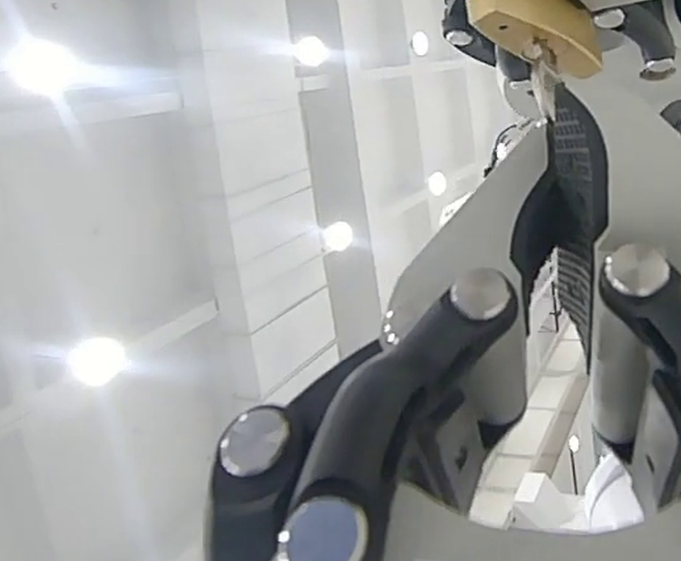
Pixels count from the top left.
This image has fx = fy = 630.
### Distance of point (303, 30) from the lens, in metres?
Maybe 4.385 m.

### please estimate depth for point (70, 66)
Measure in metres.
That's 3.419 m.

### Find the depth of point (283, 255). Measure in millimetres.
Roughly 4317 mm from the viewpoint.

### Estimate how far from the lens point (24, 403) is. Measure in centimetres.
About 351.4 cm from the camera.

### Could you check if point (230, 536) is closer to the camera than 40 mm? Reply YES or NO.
NO

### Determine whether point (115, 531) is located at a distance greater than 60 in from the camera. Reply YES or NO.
YES

